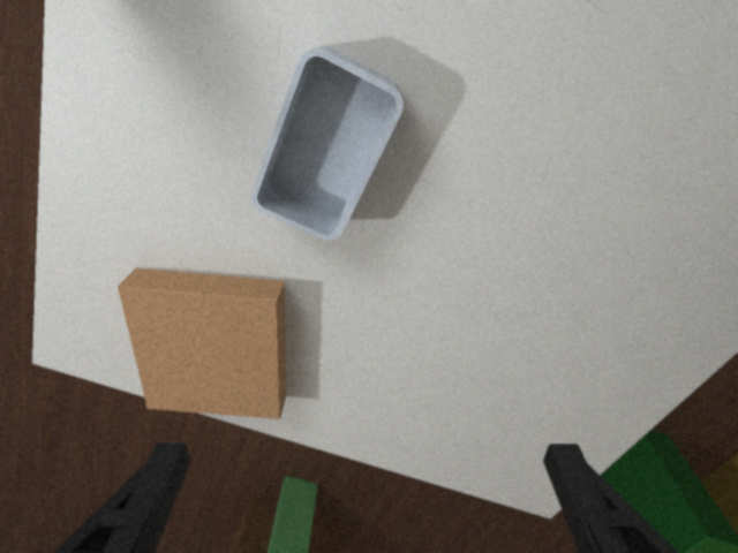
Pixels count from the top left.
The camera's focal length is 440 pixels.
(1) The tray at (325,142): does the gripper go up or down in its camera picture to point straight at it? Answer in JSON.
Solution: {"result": "up"}
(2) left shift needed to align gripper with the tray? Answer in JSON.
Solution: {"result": true}
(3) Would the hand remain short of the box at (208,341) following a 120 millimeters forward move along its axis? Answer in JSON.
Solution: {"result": true}
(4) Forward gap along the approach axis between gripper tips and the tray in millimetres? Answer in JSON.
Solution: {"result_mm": 250}
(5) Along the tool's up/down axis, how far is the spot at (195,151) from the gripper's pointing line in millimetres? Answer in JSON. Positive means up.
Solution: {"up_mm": 6}
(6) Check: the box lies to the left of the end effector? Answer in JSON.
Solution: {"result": true}
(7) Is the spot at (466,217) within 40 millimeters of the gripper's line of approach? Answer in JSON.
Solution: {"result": false}
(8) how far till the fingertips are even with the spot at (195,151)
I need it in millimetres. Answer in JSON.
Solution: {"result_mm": 256}
